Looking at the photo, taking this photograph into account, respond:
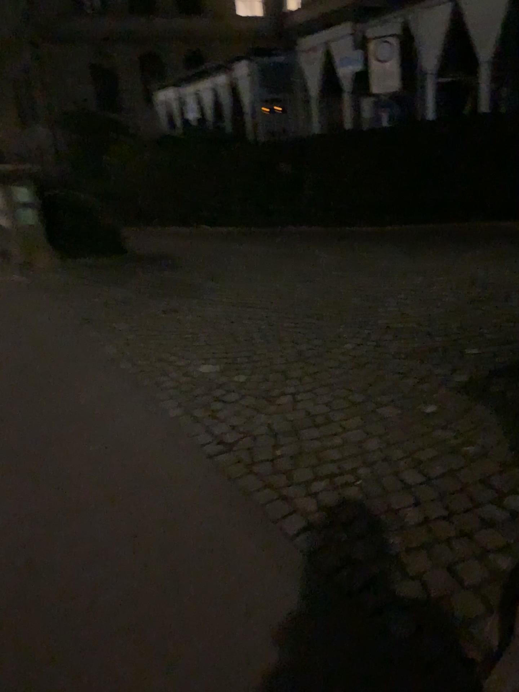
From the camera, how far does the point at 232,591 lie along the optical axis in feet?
5.81

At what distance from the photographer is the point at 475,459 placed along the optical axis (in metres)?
2.24

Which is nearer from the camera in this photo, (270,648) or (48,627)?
(270,648)

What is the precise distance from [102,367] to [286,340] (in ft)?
3.91

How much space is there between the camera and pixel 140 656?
5.21 feet

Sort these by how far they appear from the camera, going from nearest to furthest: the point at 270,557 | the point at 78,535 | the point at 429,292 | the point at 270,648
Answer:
1. the point at 270,648
2. the point at 270,557
3. the point at 78,535
4. the point at 429,292

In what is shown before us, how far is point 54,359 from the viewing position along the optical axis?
380cm

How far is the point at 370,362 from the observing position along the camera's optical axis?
3.32 metres

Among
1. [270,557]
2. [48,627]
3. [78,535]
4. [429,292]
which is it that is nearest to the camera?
[48,627]

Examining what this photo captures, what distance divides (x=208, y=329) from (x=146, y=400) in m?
1.14

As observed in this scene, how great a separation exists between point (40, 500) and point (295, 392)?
1.35 meters

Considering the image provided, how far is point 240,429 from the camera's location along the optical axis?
2719mm

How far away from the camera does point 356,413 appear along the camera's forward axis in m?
2.75

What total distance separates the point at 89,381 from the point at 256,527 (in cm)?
174

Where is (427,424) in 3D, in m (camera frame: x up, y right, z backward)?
(-0.38, 0.75, -2.56)

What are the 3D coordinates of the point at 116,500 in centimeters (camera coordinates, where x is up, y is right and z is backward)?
(-64, -56, -228)

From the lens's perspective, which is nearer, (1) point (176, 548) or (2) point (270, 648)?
(2) point (270, 648)

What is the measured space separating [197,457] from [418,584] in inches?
44.3

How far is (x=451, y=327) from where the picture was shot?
372cm

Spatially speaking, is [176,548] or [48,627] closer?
[48,627]

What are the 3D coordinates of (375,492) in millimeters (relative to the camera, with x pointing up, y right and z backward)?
(-577, 442, -2156)

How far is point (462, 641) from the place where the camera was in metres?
1.52

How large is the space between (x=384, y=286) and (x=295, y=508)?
3070 mm
